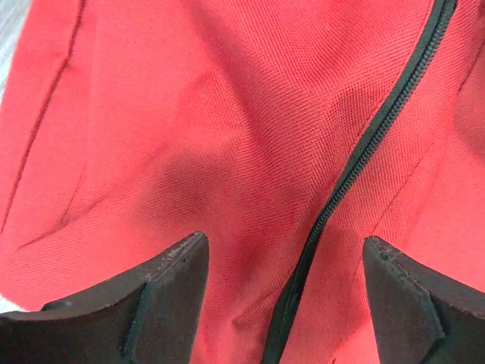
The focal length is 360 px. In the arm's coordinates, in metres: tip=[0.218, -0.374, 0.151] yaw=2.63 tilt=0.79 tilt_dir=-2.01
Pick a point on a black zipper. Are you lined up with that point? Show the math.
Black zipper: at (369, 148)
Spot straight below the gripper: (284, 242)
Offset right in the picture ~ 0.034 m
Offset up in the picture ~ 0.038 m
Picture right, in the arm's axes = (cos(yaw), sin(yaw)) = (cos(2.63), sin(2.63)) = (-0.872, 0.490)
Picture up, in the arm's axes = (-sin(yaw), cos(yaw)) = (-0.490, -0.872)
Move = offset right * picture right + offset up * picture up = 0.034 * (-0.872, 0.490) + 0.038 * (-0.490, -0.872) = (-0.048, -0.016) m
Target = tip + move = (0.218, -0.374) + (-0.048, -0.016) = (0.170, -0.390) m
Length of the move = sqrt((-0.048)**2 + (-0.016)**2) = 0.051 m
Lined up (within 0.02 m)? 0.051 >= 0.02, so no
